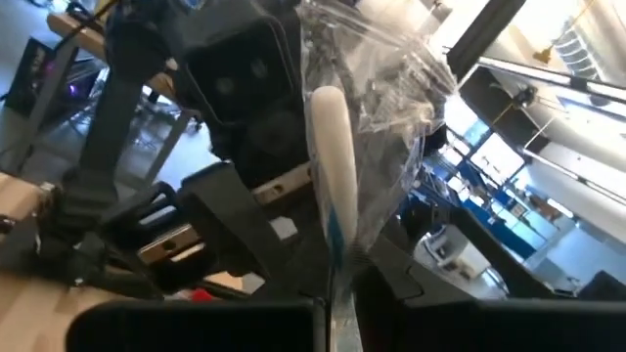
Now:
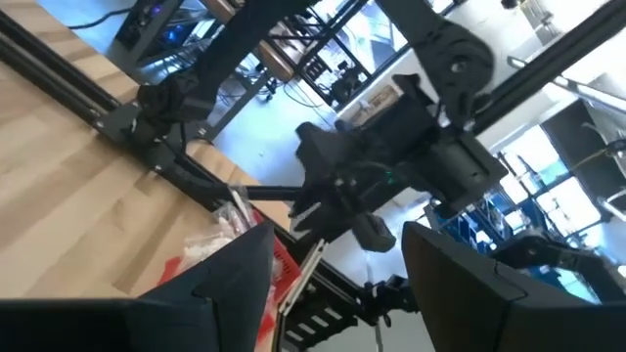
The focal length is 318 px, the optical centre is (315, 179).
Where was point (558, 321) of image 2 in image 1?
on the gripper
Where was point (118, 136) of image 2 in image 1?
[20, 261]
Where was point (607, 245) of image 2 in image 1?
[535, 184]
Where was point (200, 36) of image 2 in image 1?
[104, 82]
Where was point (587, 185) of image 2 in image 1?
[506, 137]
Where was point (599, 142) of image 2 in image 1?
[506, 97]
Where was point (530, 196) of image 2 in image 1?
[464, 158]
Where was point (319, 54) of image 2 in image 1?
hidden
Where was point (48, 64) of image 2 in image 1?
out of view
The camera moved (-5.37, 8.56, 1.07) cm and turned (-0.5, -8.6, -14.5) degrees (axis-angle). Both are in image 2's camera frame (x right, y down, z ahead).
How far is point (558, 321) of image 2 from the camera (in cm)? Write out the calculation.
In image 1: it moves with the camera, so can't triangulate
Depth by eye ≈ 4.7 cm
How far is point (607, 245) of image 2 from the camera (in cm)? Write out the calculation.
In image 1: (535, 184)
Lens distortion: small
Without the rotation = (535, 184) rotated by (0.5, 8.6, 14.5) degrees = (604, 250)
Shift in y = 250 - 245 = 5 px, too small to triangulate
Depth by eye ≈ 424.4 cm
